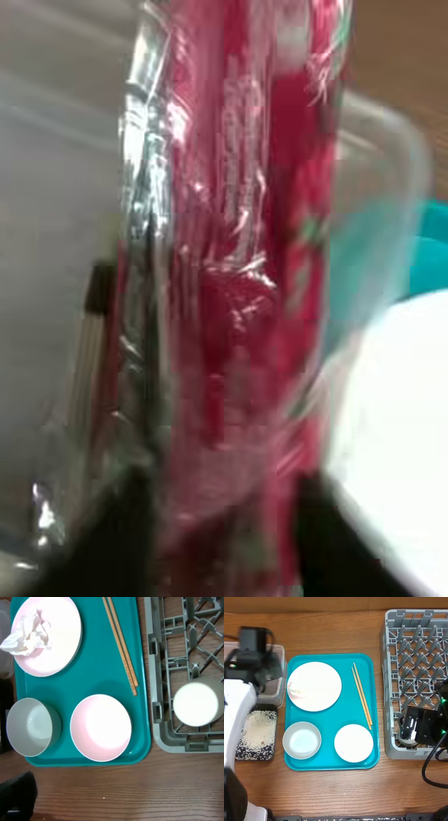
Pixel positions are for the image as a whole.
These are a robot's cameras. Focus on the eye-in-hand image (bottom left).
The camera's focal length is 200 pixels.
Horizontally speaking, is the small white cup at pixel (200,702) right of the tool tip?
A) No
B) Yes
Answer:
B) Yes
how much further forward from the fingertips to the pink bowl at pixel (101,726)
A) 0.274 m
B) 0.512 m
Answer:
A) 0.274 m
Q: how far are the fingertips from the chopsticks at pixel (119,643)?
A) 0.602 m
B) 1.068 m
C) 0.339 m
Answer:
C) 0.339 m
